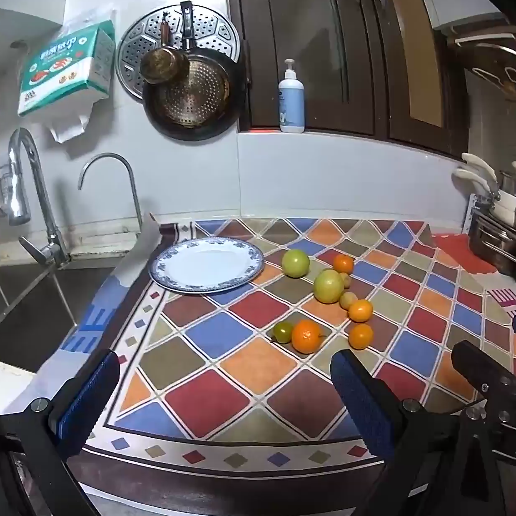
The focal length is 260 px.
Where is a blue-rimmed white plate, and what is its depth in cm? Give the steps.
Location: (205, 265)
Opposite edges: (150, 272), (263, 258)
Size in the image = √((263 − 150)² + (272 − 258)²) = 114 px
Real size ≈ 21.8 cm
Distance from the camera = focal length × real size ÷ size in the image = 260 × 21.8 ÷ 114 = 49.7 cm
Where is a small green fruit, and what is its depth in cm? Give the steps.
Location: (295, 261)
Opposite edges: (281, 263), (309, 263)
Size in the image = 309 − 281 = 28 px
Real size ≈ 5.0 cm
Distance from the camera = focal length × real size ÷ size in the image = 260 × 5.0 ÷ 28 = 46.4 cm
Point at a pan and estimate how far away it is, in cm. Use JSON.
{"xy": [198, 105], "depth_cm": 44.4}
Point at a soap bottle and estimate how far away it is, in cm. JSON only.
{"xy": [291, 90], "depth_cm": 44.6}
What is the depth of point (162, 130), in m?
0.50
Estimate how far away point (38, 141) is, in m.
0.52
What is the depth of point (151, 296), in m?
0.42
